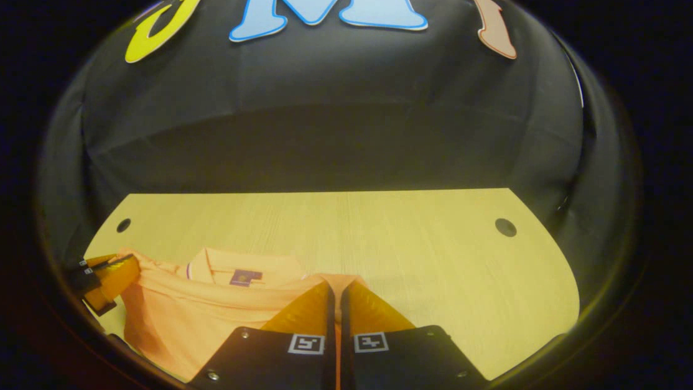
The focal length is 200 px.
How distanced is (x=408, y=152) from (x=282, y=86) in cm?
25.9

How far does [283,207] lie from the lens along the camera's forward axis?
32.7 centimetres

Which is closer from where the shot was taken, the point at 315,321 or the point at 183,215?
the point at 315,321

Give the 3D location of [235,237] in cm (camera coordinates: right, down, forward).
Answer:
(-16.7, 7.3, 26.2)

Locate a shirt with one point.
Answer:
[198,326]

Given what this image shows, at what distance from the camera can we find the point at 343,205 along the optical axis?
337mm

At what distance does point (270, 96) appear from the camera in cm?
27.4

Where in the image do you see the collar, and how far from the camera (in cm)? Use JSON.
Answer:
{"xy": [235, 264], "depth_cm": 21.4}

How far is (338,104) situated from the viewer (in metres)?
0.293

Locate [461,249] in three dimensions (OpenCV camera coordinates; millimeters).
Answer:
(174, 93, 255)

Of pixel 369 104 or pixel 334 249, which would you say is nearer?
pixel 334 249

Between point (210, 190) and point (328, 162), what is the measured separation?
0.879ft

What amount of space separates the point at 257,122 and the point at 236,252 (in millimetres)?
239

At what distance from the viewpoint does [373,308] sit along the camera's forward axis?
0.100 m

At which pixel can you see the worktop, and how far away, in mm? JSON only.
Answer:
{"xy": [435, 253], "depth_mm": 253}

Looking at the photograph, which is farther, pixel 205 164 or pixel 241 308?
pixel 205 164

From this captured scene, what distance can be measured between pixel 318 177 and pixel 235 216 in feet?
0.557

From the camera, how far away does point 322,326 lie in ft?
0.265

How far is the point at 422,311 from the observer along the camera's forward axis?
181 millimetres

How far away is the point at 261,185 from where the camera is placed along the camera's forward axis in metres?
0.362
